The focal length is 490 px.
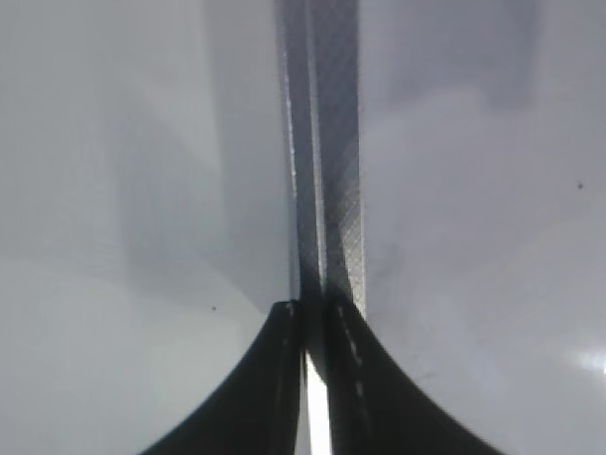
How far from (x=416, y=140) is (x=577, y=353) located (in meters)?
0.08

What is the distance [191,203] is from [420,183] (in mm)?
56

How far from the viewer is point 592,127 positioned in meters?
0.12

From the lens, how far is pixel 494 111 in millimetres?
116

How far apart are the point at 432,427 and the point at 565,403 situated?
0.329 ft

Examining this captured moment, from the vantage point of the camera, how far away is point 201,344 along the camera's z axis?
0.13 metres

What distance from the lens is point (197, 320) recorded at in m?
0.13

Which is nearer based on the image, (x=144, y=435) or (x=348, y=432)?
(x=348, y=432)

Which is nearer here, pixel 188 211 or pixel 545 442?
pixel 188 211

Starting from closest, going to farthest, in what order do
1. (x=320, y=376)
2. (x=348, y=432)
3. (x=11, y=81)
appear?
(x=348, y=432), (x=11, y=81), (x=320, y=376)

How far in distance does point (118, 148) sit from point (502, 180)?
93 millimetres

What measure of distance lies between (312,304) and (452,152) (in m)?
0.05

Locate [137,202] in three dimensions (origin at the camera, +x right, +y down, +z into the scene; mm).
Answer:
(-40, -6, 117)

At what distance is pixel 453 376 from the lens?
0.14m

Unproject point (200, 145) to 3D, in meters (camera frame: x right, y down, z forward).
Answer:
(-0.024, -0.019, 0.114)

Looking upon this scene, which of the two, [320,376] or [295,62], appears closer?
[295,62]

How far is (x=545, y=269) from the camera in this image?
0.13 metres

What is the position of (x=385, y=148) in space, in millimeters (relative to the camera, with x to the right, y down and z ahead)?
(20, -19, 117)

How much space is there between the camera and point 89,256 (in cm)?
12.1

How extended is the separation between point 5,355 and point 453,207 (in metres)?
0.12

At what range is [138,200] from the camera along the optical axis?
0.384 feet

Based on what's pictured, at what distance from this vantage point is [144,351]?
130mm

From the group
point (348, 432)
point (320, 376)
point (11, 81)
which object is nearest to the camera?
point (348, 432)
